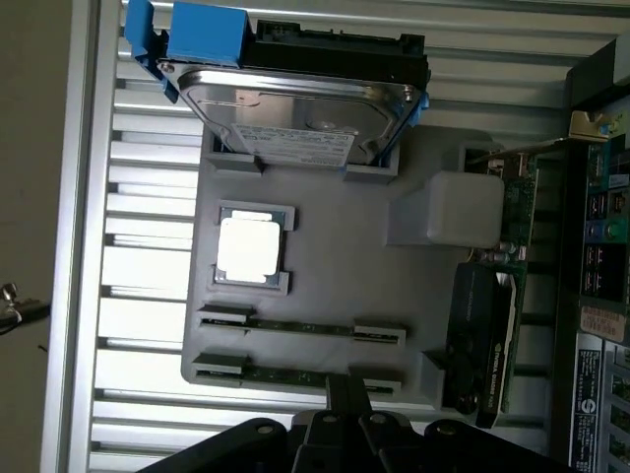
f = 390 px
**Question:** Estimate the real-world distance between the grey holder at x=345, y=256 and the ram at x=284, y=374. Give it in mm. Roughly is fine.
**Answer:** 96

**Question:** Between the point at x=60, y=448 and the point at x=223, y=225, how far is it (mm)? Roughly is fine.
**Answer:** 217

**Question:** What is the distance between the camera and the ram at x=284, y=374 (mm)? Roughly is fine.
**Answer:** 278

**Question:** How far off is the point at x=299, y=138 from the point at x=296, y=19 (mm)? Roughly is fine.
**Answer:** 153

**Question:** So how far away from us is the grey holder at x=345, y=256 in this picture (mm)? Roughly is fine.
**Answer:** 288

